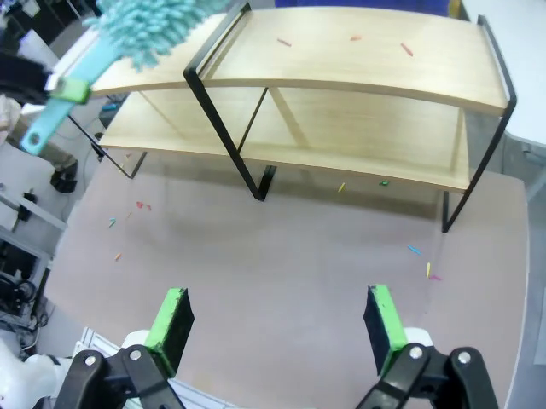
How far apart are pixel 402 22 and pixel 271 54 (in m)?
0.196

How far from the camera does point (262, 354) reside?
53.4 centimetres

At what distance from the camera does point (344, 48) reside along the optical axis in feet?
1.155

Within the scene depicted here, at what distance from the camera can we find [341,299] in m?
0.546

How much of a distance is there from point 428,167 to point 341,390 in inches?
16.06

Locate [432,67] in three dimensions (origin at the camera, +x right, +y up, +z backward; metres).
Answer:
(0.189, 0.170, -0.307)

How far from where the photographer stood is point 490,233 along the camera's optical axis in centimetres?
52.0

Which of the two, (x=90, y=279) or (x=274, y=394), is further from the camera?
(x=90, y=279)

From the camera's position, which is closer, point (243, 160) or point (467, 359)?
point (467, 359)

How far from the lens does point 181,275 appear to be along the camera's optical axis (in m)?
0.646

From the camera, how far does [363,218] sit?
0.605 meters

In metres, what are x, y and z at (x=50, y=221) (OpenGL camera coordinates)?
(-1.591, -0.077, -1.802)

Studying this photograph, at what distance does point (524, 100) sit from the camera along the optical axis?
623mm

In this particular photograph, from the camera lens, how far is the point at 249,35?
41.2 centimetres

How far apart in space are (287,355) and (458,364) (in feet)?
1.639

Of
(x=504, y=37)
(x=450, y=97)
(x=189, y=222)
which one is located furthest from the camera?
(x=504, y=37)

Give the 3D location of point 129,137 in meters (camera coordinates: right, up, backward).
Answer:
(-0.339, 0.171, -0.658)

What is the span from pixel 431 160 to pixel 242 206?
40.6 centimetres

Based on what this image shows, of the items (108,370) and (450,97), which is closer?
(108,370)

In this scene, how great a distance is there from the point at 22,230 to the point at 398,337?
10.327ft

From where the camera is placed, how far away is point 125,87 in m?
0.443

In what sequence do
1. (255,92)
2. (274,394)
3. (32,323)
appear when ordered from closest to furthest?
(274,394) < (255,92) < (32,323)

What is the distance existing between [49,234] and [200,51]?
2403mm
